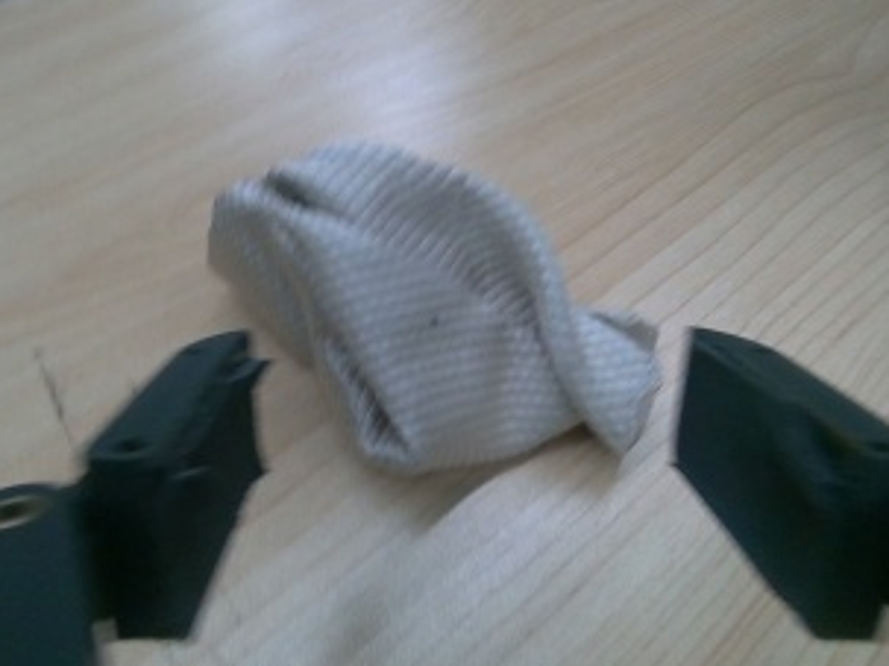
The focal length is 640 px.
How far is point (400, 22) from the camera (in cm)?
30.2
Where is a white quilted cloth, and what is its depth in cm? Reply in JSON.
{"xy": [382, 256], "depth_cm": 14.2}
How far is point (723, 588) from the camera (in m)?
0.143
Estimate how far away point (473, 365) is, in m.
0.148
